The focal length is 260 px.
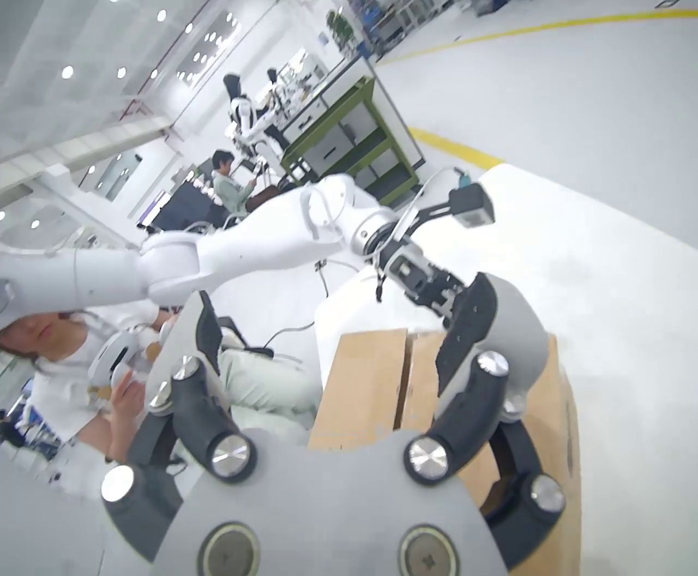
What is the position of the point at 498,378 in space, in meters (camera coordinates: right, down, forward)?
(0.043, 0.027, 0.066)

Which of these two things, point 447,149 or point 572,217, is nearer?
point 572,217

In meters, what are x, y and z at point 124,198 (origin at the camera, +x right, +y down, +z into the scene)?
(-4.360, -1.647, 5.133)

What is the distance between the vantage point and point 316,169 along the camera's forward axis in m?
1.804

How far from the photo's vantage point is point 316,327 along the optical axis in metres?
0.683

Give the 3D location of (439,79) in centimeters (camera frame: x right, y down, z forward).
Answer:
(113.2, -219.3, 268.9)

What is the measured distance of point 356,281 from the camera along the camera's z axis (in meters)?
0.673

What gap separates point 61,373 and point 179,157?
6047 millimetres

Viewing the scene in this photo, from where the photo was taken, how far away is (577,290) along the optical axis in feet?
1.121

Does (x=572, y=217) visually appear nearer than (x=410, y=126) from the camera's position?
Yes

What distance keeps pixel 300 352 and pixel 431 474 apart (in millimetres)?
1607

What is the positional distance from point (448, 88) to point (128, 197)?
237.46 inches

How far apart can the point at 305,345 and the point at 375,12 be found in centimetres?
615.1

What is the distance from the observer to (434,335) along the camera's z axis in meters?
0.258

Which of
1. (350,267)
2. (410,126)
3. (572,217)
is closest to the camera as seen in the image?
(572,217)

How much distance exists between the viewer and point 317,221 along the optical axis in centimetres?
37.4

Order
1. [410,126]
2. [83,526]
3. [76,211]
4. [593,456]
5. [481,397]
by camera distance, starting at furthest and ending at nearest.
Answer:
[76,211] → [410,126] → [83,526] → [593,456] → [481,397]

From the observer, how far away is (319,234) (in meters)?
0.380

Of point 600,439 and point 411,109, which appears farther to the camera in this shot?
point 411,109

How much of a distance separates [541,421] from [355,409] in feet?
0.561

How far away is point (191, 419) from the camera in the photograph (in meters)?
0.063

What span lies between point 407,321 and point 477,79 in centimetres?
271.1

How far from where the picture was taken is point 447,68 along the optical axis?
2.714 m
